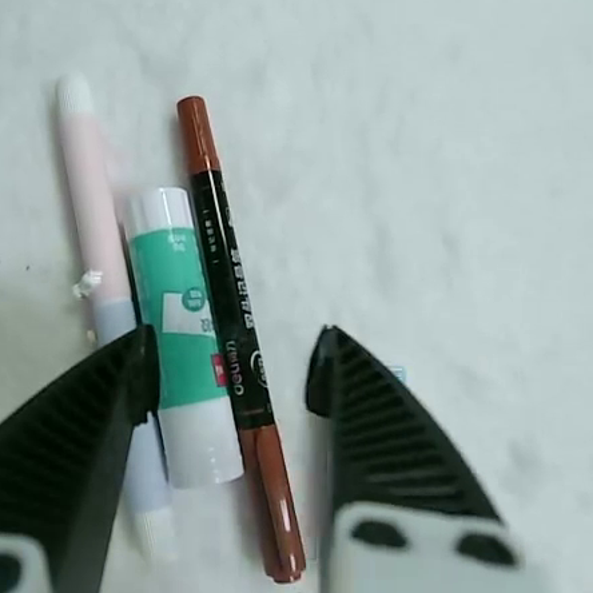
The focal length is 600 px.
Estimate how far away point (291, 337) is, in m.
0.183
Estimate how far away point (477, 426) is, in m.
0.179
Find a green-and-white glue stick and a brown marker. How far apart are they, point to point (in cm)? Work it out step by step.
Green-and-white glue stick: at (183, 362), depth: about 16.6 cm
Brown marker: at (226, 295), depth: about 17.6 cm
Offset in the image plane: about 2.2 cm
Depth offset = 17.6 - 16.6 = 1.0 cm
Total distance = sqrt(offset in the image plane^2 + depth offset^2) = sqrt(2.2^2 + 1.0^2) = 2.4 cm
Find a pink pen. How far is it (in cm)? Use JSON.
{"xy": [86, 227], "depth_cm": 18.3}
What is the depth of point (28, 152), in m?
0.192
